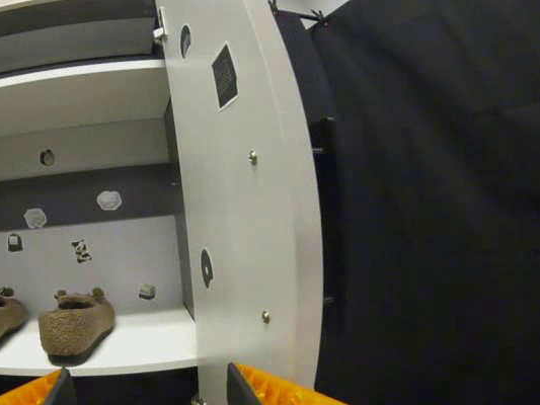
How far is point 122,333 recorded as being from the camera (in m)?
0.463

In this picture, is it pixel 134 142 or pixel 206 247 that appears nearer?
pixel 206 247

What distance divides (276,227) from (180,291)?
1.897 feet

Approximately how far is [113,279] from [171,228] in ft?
0.593

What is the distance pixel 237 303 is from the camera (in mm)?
230

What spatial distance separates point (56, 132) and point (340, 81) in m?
0.953

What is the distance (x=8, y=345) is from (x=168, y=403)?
1.071ft

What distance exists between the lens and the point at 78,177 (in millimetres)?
593

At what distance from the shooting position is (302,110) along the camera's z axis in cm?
15.8

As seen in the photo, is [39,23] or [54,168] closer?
[39,23]

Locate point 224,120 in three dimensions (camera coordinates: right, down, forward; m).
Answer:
(-0.030, -0.066, 0.226)

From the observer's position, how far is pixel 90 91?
45.6 centimetres

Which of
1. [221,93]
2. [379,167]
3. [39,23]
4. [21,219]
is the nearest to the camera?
[221,93]

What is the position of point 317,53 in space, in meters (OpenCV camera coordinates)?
(0.231, -0.620, 1.107)

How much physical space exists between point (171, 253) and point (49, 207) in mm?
294

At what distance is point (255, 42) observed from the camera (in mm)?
157

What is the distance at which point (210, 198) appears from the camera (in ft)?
0.921

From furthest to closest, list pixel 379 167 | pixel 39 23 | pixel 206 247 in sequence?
pixel 379 167 > pixel 39 23 > pixel 206 247

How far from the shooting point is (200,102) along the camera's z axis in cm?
28.0

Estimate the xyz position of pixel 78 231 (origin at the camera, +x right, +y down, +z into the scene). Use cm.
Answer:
(-39.5, 6.8, 58.5)

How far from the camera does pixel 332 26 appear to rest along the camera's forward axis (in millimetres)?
1133

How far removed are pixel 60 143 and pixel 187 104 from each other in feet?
1.458

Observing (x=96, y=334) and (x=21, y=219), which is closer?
(x=96, y=334)
